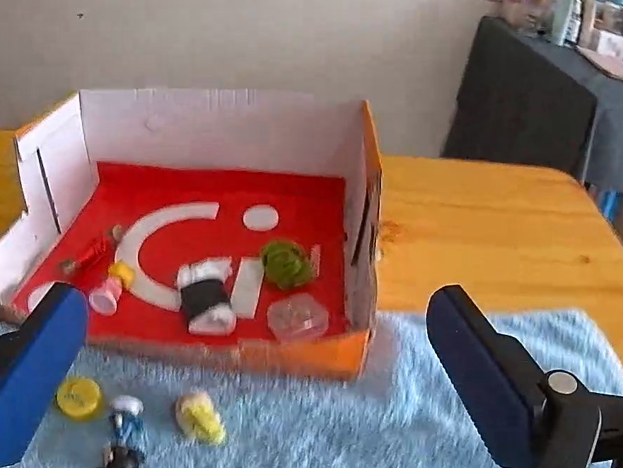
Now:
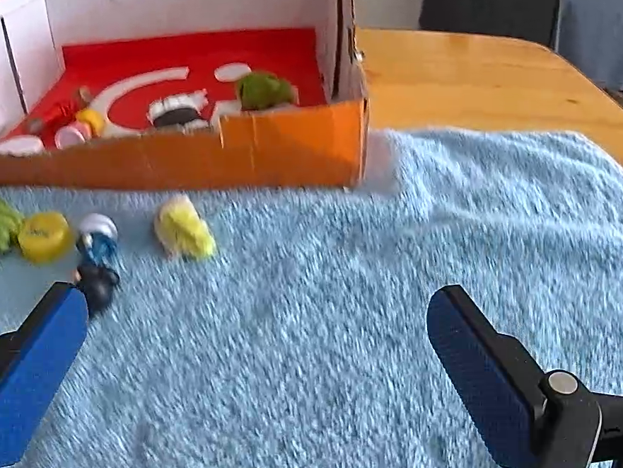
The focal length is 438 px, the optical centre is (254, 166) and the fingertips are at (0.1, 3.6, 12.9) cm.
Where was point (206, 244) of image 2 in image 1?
[218, 435]
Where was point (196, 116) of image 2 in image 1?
[220, 295]
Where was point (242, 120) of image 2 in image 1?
[257, 336]
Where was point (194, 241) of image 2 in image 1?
[207, 434]
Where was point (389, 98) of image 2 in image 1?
[405, 259]
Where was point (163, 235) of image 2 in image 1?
[182, 422]
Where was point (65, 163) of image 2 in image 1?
[98, 334]
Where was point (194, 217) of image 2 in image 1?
[209, 410]
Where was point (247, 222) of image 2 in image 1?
[254, 414]
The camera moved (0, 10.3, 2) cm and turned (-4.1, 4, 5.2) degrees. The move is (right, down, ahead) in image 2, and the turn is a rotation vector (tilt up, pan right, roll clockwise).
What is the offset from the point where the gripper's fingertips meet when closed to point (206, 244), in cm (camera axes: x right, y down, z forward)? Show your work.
Same point in image 1: (218, 435)
Lens distortion: too large to triangulate
Estimated depth ≈ 20.4 cm
Right of the camera = (x − centre x) × depth ÷ focal length = (206 − 254) × 20.4 ÷ 438 = -2.2 cm
Down from the camera = (y − centre y) × depth ÷ focal length = (244 − 166) × 20.4 ÷ 438 = 3.6 cm
From the fingertips = (right, down, depth) − fingertips = (-2.2, 3.6, 20.4) − (0.1, 3.6, 12.9) = (-2.3, 0.0, 7.5) cm
Between the fingers? no
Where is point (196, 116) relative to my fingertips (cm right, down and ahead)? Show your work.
Same point in image 1: (220, 295)
Lens distortion: small
Without the rotation = (220, 295) rotated by (4.1, -4, -5.2) degrees = (200, 266)
Parallax in y = 266 − 116 = 150 px
Pixels from centre = 266 − 166 = 100 px
Depth = (focal length × move down − pixels from centre × move ahead) ÷ parallax = (438 × 10.3 − 100 × 2) ÷ 150 = (4511.4 − 200) ÷ 150 = 4311.4 ÷ 150 = 28.7 cm
Right of the camera = (x − centre x) × depth ÷ focal length = (196 − 254) × 28.7 ÷ 438 = -3.8 cm
Down from the camera = (y − centre y) × depth ÷ focal length = (116 − 166) × 28.7 ÷ 438 = -3.3 cm
From the fingertips = (right, down, depth) − fingertips = (-3.8, -3.3, 28.7) − (0.1, 3.6, 12.9) = (-3.9, -6.9, 15.8) cm
Between the fingers? no
